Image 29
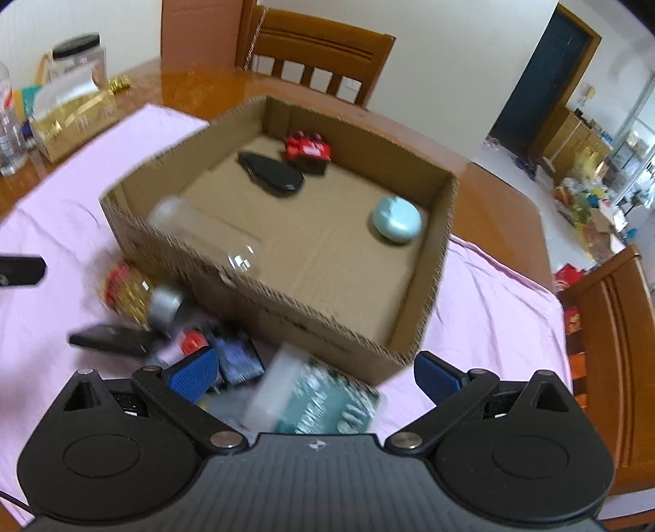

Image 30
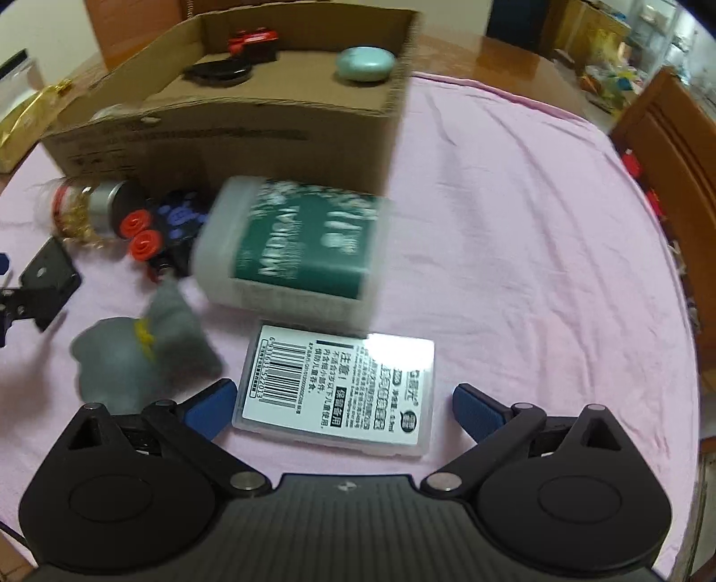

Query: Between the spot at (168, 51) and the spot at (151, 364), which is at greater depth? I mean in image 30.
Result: The spot at (168, 51).
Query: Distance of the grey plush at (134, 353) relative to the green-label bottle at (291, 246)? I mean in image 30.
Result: About 3.2 inches.
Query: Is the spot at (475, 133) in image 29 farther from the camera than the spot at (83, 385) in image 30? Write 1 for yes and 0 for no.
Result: 1
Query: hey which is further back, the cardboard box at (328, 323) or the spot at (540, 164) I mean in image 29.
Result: The spot at (540, 164).
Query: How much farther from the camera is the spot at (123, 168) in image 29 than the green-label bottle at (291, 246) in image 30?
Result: 6.6 inches.
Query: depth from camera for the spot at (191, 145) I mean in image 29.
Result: About 9.9 inches.
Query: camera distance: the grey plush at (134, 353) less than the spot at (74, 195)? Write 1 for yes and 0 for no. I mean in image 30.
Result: 1
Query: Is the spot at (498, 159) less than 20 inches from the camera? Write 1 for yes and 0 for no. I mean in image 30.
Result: 1
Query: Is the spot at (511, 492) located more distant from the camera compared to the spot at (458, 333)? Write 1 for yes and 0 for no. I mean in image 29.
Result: 0
